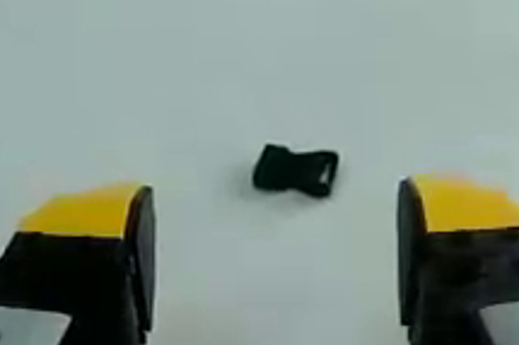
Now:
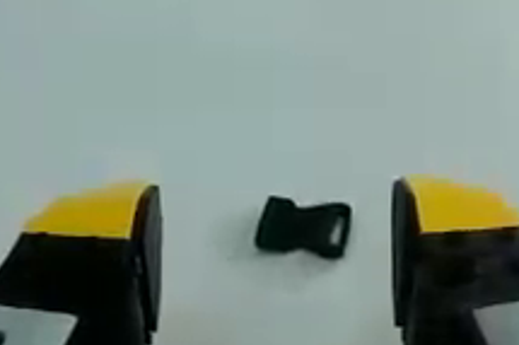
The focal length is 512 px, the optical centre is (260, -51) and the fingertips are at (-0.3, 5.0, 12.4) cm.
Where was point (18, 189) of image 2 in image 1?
[28, 179]
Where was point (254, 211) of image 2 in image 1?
[252, 158]
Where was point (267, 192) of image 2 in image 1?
[264, 142]
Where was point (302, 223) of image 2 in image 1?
[295, 166]
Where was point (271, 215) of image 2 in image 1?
[267, 160]
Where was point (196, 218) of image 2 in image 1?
[200, 165]
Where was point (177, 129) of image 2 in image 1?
[184, 112]
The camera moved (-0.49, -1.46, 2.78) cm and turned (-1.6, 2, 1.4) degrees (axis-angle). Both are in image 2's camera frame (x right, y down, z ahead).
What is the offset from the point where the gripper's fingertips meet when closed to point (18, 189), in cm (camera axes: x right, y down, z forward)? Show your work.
Match in image 1: (28, 179)
Lens distortion: too large to triangulate
Depth by eye ≈ 16.9 cm
Right of the camera ≈ -9.5 cm
Down from the camera ≈ 9.4 cm
From the fingertips = (right, down, depth) - fingertips = (-9.5, 9.4, 16.9) - (-0.3, 5.0, 12.4) = (-9.2, 4.4, 4.5) cm
Is that point where the fingertips would close? no
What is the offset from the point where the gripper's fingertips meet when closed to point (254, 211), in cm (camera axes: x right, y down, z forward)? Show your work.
Match in image 1: (252, 158)
Lens distortion: too large to triangulate
Depth by eye ≈ 16.2 cm
Right of the camera ≈ -0.2 cm
Down from the camera ≈ 9.1 cm
From the fingertips = (right, down, depth) - fingertips = (-0.2, 9.1, 16.2) - (-0.3, 5.0, 12.4) = (0.1, 4.1, 3.8) cm
Is that point where the fingertips would close? no
